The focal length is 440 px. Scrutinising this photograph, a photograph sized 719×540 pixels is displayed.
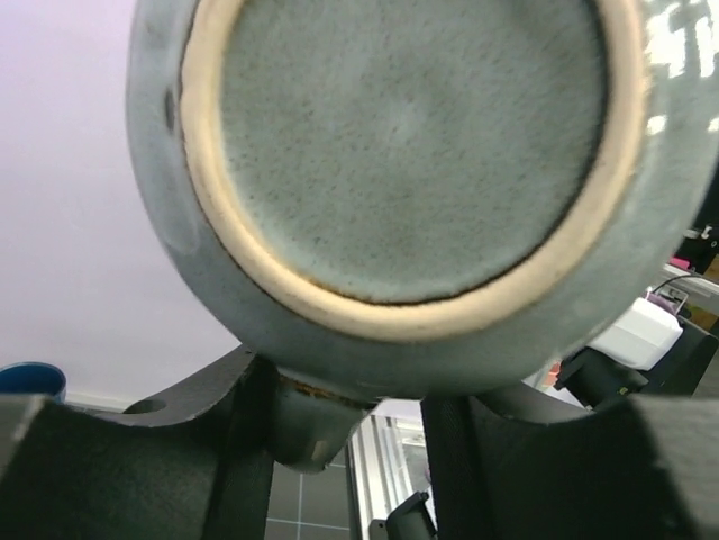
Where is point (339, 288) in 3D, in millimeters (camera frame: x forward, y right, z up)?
(64, -3, -2)

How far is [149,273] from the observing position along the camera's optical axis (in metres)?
0.630

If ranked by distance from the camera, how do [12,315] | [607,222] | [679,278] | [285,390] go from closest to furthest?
[607,222], [285,390], [12,315], [679,278]

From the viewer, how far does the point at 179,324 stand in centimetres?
66.5

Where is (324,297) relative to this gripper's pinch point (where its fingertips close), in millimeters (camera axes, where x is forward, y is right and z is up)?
(-85, -2, 15)

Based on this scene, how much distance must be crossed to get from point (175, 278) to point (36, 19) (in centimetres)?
34.1

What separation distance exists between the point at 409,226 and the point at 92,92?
24.11 inches

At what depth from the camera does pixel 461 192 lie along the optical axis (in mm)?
60

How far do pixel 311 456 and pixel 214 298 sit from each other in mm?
54

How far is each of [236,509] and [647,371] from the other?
0.401 metres

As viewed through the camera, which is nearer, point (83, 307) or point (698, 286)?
point (83, 307)

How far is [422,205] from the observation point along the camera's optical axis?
61 millimetres

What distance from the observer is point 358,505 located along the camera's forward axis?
626 millimetres

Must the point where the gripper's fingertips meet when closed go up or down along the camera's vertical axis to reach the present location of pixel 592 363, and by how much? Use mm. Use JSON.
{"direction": "down", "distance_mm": 70}

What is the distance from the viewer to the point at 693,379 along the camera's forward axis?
0.367 m

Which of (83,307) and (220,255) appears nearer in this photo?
(220,255)

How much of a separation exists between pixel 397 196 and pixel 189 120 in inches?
1.22

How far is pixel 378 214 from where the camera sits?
0.062 metres

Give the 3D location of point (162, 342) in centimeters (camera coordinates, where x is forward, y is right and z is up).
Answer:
(67.3, -30.4, -10.7)

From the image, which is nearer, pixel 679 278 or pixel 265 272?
pixel 265 272

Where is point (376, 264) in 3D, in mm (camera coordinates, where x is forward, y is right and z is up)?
(63, 2, 1)

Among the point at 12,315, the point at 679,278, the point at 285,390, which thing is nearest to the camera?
the point at 285,390

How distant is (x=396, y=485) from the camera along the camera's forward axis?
676 millimetres

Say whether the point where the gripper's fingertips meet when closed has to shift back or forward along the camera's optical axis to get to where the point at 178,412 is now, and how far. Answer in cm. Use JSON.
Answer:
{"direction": "back", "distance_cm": 7.6}

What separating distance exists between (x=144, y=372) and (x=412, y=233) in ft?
2.406

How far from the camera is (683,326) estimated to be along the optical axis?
366 mm

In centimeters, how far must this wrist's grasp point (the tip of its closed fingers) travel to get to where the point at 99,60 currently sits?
54.7
